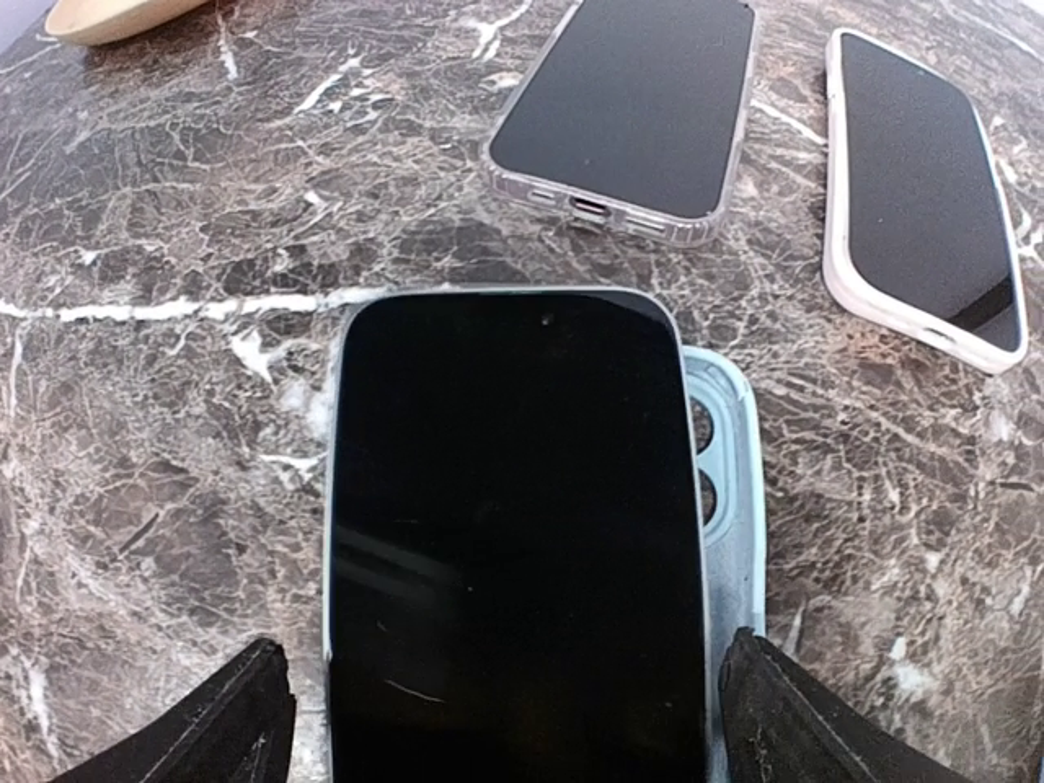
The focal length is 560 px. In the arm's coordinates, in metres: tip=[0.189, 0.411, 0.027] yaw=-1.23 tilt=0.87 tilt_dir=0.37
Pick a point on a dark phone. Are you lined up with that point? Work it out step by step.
Dark phone: pixel (516, 575)
Going straight down, the gripper lands at: (509, 676)
Offset right in the image ≈ 0.002 m
Offset up in the image ≈ 0.020 m
Image right, in the arm's axes = (cos(yaw), sin(yaw)) = (cos(-1.23), sin(-1.23)) = (0.334, -0.942)
Image up, in the arm's axes = (-sin(yaw), cos(yaw)) = (0.942, 0.334)
Move = offset right · image right + offset up · image up = 0.002 · (0.334, -0.942) + 0.020 · (0.942, 0.334) = (0.020, 0.005) m
Target = tip + move = (0.189, 0.411) + (0.020, 0.005) = (0.209, 0.416) m
Length of the move = √(0.020² + 0.005²) = 0.021 m
Lined up (within 0.02 m)? 0.021 ≥ 0.02, so no
